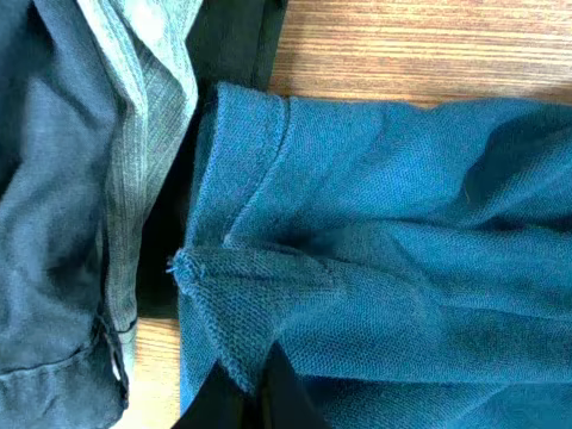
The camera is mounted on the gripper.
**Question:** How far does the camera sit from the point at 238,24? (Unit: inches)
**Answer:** ~5.3 in

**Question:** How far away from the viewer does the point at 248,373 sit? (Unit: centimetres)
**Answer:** ~7.3 cm

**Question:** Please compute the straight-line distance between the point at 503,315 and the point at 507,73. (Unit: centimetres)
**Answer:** ~10.3 cm

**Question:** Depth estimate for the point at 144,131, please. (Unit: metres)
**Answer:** ~0.108 m

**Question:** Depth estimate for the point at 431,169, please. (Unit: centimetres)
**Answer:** ~15.7 cm

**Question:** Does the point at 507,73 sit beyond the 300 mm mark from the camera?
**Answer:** No

